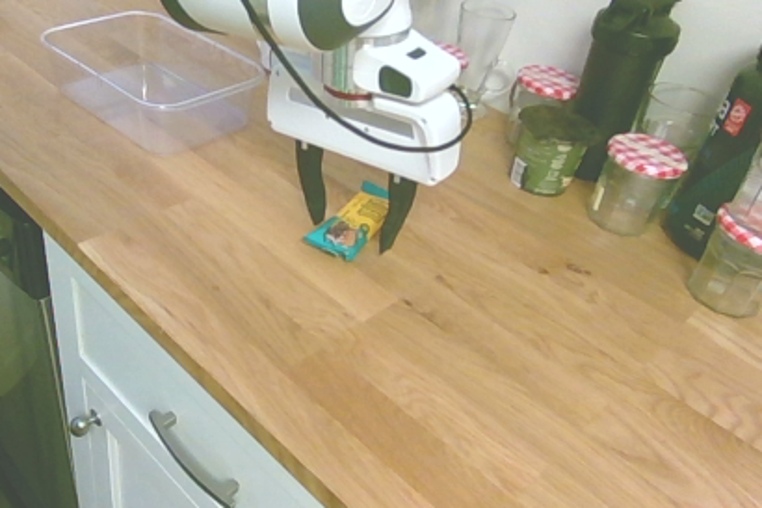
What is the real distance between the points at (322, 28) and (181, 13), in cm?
12.9
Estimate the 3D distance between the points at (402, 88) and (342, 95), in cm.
6.5
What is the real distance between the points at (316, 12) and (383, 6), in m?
0.068
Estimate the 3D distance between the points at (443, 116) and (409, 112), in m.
0.028
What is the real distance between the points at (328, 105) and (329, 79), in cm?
5.4
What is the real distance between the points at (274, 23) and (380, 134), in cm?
17.0
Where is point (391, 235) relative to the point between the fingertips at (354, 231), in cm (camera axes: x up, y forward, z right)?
-0.5, -4.6, 3.2
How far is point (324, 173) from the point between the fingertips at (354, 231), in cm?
6.7
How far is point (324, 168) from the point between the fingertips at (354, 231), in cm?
7.3
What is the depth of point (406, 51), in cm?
60.3
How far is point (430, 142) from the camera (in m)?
0.606
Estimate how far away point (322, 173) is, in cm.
73.6
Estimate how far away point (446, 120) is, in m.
0.606
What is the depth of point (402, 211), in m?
0.692
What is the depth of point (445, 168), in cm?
62.4
